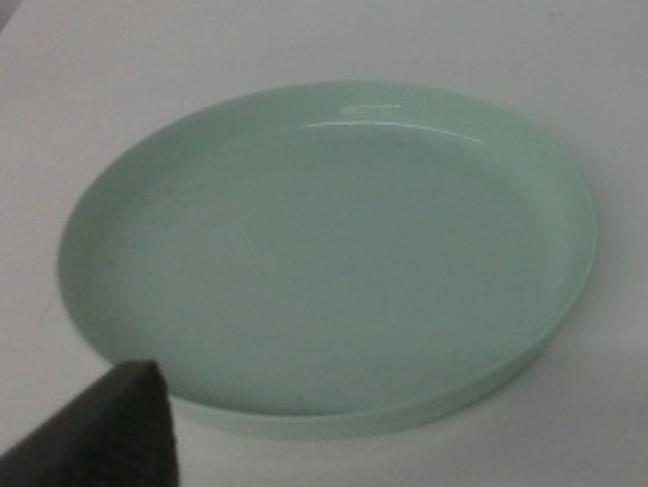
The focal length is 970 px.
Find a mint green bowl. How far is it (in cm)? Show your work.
Location: (331, 256)
Endpoints: (59, 259), (593, 259)
Size in pixels = 593 - 59 = 534 px
Physical size: about 17.6 cm
Depth = focal length * physical size / size in pixels = 970 * 17.6 / 534 = 32.0 cm
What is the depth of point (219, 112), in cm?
39.7
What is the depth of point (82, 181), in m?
0.389
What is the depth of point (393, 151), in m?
0.397
